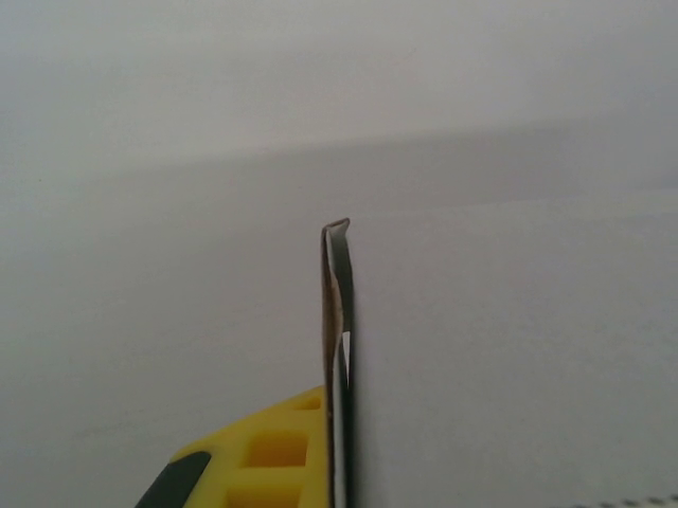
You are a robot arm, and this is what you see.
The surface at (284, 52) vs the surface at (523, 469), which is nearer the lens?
Out of the surface at (284, 52) and the surface at (523, 469), closest to the camera is the surface at (523, 469).
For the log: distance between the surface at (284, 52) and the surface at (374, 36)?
Taking depth into account, the surface at (284, 52) and the surface at (374, 36) are 55 millimeters apart.
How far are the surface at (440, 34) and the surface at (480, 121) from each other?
The surface at (440, 34) and the surface at (480, 121) sit about 64 millimeters from each other.
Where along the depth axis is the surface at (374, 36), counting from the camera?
Seen from the camera, the surface at (374, 36) lies at a depth of 234 millimeters.
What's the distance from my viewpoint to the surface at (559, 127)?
By my estimate, the surface at (559, 127) is 236 millimeters from the camera.
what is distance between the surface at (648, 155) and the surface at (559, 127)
The surface at (648, 155) and the surface at (559, 127) are 58 millimeters apart.
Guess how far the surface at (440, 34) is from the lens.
Relative to the camera, the surface at (440, 34) sits at a depth of 245 millimeters.
